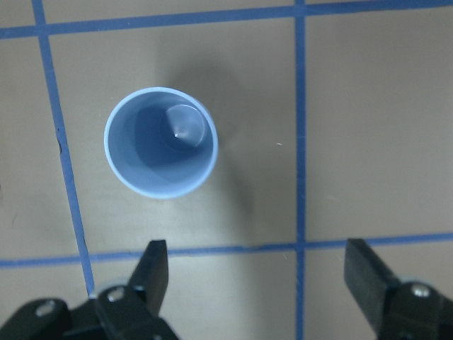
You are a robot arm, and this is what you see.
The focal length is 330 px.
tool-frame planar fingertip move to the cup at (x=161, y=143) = left by 8.5 centimeters / up by 2.9 centimeters
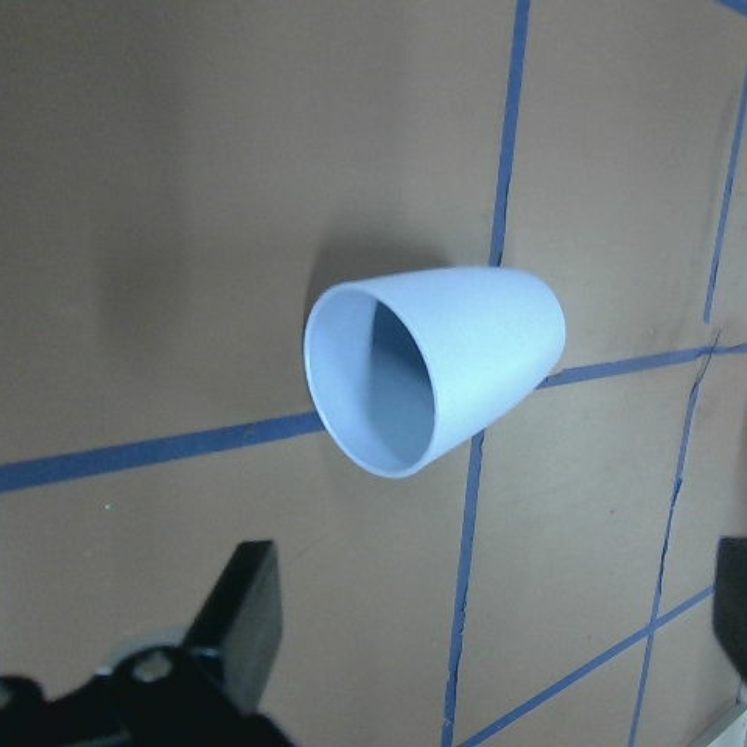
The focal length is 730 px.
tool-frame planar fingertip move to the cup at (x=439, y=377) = left by 1.5 centimeters / up by 1.5 centimeters
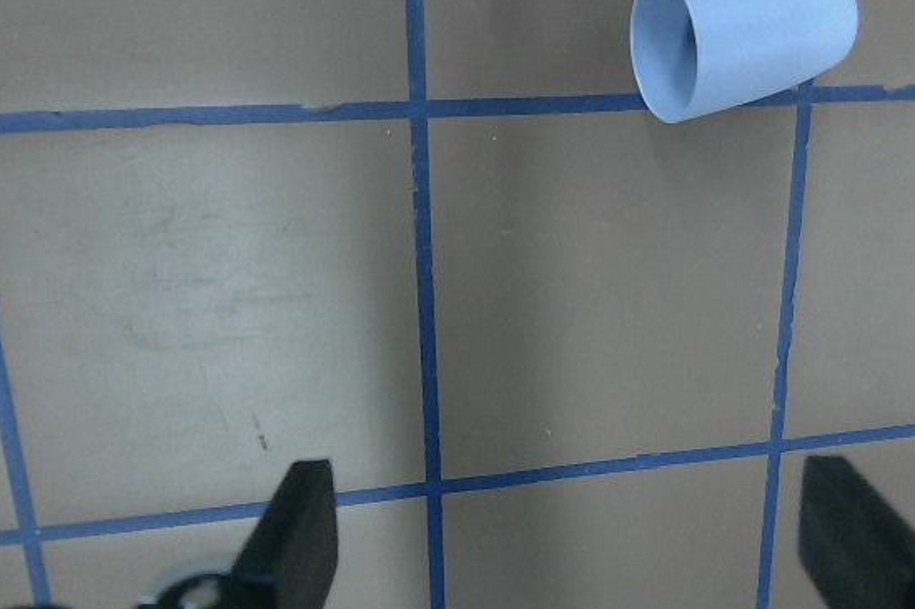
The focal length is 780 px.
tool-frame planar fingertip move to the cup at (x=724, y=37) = right by 8.9 centimeters / up by 11.1 centimeters
